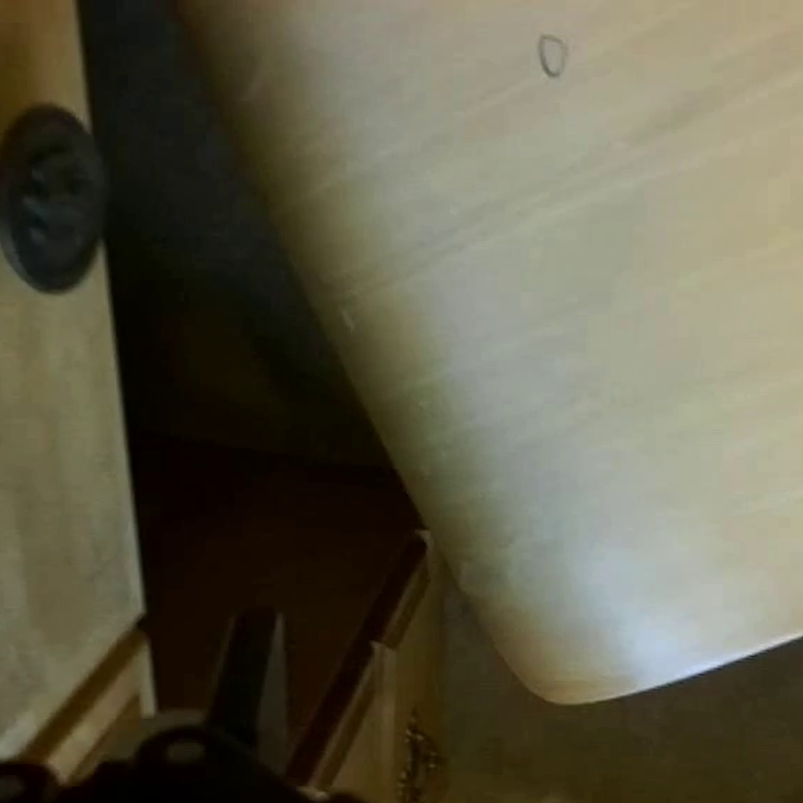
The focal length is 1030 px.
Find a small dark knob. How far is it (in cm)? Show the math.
Position in the image: (35, 191)
Edge pixels: (0, 147), (96, 247)
Size in the image = sqrt((96 - 0)**2 + (247 - 147)**2) = 139 px
Actual size ~ 2.5 cm
Depth = focal length * actual size / size in the image = 1030 * 2.5 / 139 = 18.5 cm
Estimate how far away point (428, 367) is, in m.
0.444
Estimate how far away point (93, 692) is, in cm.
26.6
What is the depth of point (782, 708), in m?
0.933
